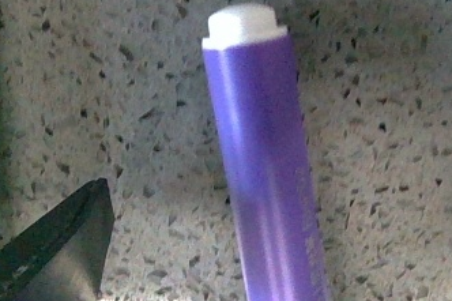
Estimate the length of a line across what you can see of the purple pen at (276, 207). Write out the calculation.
Physical size ≈ 1.5 cm
Endpoints: (235, 215), (315, 200)
Size in pixels = √((315 − 235)² + (215 − 200)²) = 81 px
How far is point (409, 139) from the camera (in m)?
0.104
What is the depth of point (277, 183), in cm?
9.6
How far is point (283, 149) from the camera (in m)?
0.095
